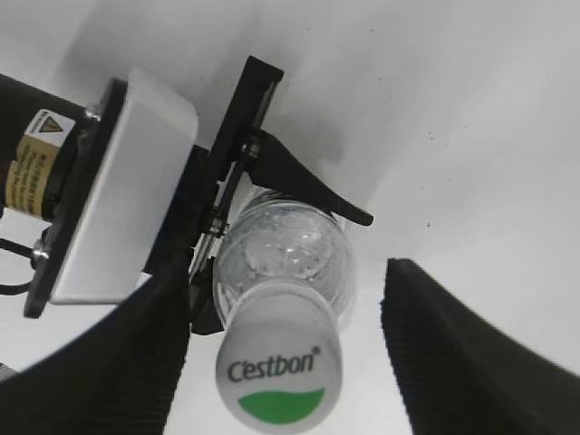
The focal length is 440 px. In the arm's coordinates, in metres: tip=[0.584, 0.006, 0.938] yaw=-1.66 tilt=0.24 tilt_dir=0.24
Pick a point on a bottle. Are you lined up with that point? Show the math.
Bottle: at (301, 237)
Spot straight below the gripper: (288, 294)
Gap right in the picture: about 0.002 m
Gap up in the picture: about -0.001 m
Picture right, in the arm's axes = (cos(yaw), sin(yaw)) = (cos(-1.66), sin(-1.66)) = (-0.089, -0.996)
Picture up, in the arm's axes = (-sin(yaw), cos(yaw)) = (0.996, -0.089)
Move = gap right * picture right + gap up * picture up = 0.002 * (-0.089, -0.996) + (-0.001) * (0.996, -0.089) = (-0.001, -0.002) m
New position = tip + move = (0.584, 0.006) + (-0.001, -0.002) = (0.583, 0.004) m
Distance to move = sqrt((-0.001)^2 + (-0.002)^2) = 0.002 m
Lined up (within 0.02 m)? 0.002 < 0.02, so yes
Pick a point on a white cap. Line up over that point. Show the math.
White cap: at (278, 366)
Spot straight below the gripper: (288, 294)
Gap right in the picture: about -0.001 m
Gap up in the picture: about -0.011 m
Picture right, in the arm's axes = (cos(yaw), sin(yaw)) = (cos(-1.66), sin(-1.66)) = (-0.089, -0.996)
Picture up, in the arm's axes = (-sin(yaw), cos(yaw)) = (0.996, -0.089)
Move = gap right * picture right + gap up * picture up = -0.001 * (-0.089, -0.996) + (-0.011) * (0.996, -0.089) = (-0.011, 0.002) m
New position = tip + move = (0.584, 0.006) + (-0.011, 0.002) = (0.573, 0.008) m
Distance to move = sqrt((-0.011)^2 + 0.002^2) = 0.011 m
Lined up to begin with (within 0.02 m)? 0.011 < 0.02, so yes
